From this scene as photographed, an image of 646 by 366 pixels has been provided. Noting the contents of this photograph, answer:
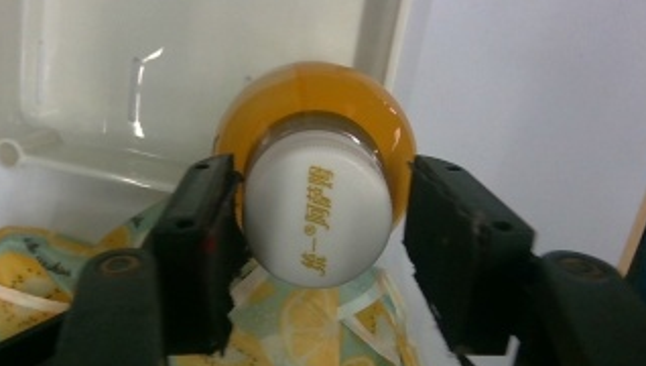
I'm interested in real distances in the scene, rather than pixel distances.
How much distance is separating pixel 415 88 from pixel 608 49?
3.93 inches

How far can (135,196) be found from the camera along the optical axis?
0.837 feet

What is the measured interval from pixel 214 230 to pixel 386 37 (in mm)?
184

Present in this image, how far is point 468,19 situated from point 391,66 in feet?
0.162

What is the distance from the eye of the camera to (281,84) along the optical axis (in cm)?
12.5

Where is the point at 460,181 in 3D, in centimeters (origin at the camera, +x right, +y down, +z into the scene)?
(2.9, 0.0, 9.6)

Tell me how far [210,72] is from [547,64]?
7.07 inches

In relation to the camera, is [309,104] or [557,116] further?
[557,116]

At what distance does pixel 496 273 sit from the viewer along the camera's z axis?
79mm

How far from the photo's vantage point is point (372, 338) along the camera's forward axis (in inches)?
9.33

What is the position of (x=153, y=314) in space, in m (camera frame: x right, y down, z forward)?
(-0.024, 0.018, 0.059)

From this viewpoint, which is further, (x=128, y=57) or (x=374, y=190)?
(x=128, y=57)

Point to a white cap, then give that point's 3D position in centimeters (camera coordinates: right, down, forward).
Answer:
(315,208), at (-0.2, 0.5, 9.7)

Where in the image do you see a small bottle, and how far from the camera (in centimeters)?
(313, 127), 10.2 centimeters

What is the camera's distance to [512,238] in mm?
77

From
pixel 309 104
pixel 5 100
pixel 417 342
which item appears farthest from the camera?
pixel 417 342

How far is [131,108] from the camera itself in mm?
239

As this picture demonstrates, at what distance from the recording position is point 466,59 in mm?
241

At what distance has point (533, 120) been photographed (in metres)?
0.250
